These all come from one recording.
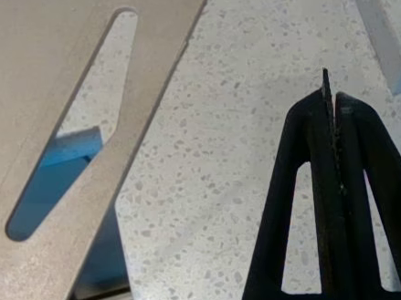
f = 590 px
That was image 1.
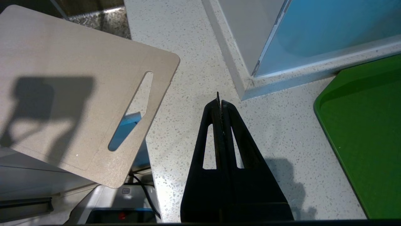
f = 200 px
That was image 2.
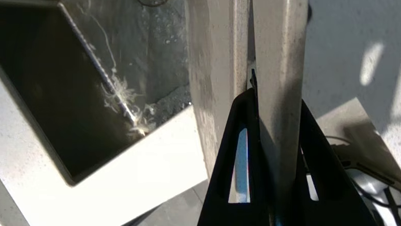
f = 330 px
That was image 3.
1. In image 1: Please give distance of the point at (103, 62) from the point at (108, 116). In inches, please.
1.4
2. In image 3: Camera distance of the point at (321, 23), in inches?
14.3
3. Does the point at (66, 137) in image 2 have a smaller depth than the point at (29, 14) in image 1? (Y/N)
Y
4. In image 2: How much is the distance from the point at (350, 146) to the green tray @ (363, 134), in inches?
1.5
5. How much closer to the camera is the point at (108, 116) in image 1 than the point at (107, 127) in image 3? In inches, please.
17.3
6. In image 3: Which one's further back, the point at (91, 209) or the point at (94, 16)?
point at (94, 16)
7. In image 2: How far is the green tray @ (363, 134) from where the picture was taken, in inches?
13.7
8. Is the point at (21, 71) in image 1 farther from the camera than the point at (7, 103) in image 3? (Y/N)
N
